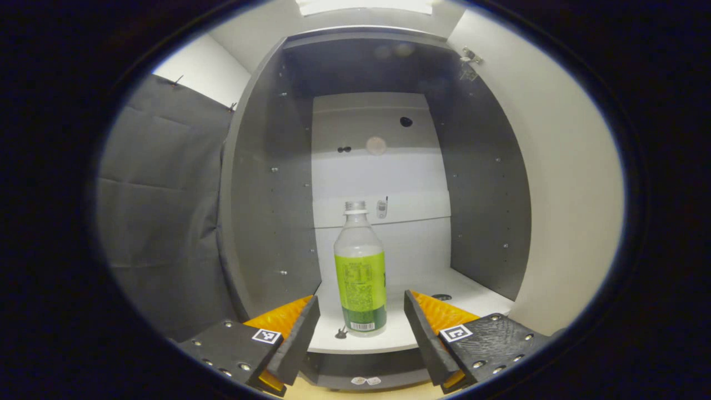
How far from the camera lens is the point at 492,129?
213 millimetres

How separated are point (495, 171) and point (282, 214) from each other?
0.363m

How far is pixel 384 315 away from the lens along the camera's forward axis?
0.198 meters

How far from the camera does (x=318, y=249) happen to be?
41.3cm

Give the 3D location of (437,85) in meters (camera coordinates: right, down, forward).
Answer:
(0.229, -0.366, 0.354)

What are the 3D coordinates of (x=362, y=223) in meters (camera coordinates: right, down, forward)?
(0.009, 0.031, 0.210)

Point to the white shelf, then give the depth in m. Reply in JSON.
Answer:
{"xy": [477, 291], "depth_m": 0.245}

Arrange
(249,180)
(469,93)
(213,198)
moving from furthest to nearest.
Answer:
(213,198) > (469,93) > (249,180)

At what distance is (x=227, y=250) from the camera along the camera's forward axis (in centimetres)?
13.6

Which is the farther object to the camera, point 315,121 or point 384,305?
point 315,121

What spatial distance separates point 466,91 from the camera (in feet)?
0.803

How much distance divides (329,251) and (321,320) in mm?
198

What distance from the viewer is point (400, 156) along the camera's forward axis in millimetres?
441

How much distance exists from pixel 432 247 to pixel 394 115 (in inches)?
17.05

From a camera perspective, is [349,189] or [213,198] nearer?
[349,189]

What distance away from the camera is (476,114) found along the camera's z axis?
0.245 m

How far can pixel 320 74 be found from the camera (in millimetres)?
346

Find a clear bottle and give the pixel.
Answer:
(360,272)

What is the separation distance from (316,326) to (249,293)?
0.153 m
